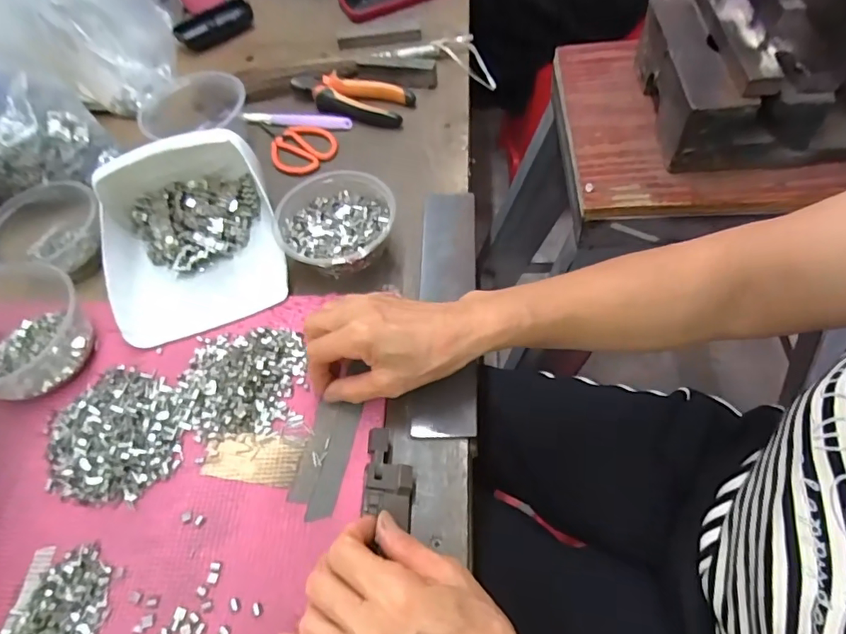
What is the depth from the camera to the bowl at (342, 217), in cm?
47.2
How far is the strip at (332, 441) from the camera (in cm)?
37.9
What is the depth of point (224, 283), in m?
0.43
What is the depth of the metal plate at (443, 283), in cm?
45.1
